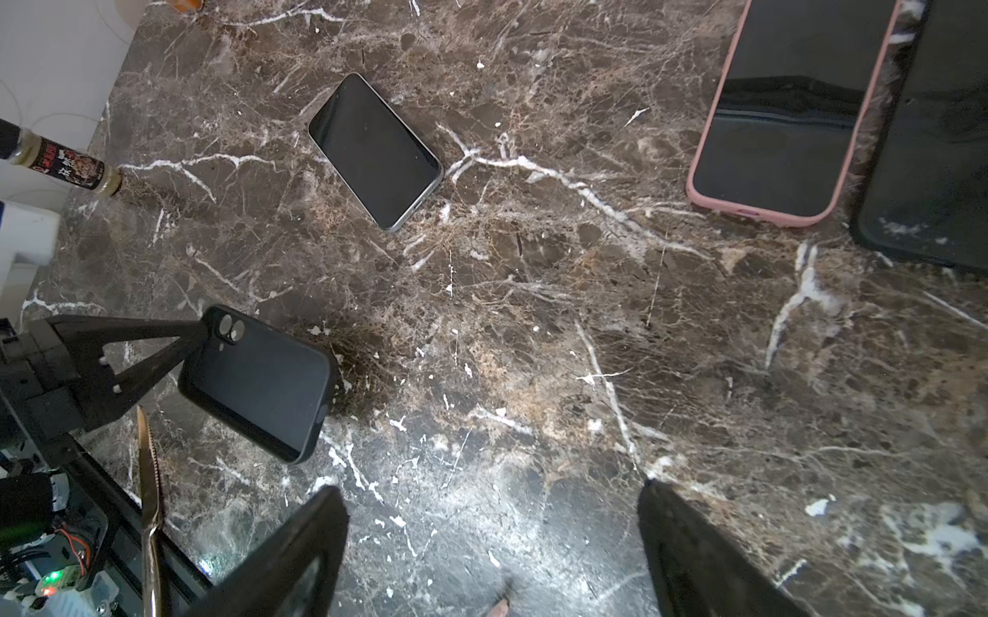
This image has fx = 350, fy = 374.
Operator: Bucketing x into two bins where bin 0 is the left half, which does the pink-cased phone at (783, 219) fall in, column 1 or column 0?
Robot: column 1
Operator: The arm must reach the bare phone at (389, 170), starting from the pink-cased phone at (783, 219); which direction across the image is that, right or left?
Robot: left
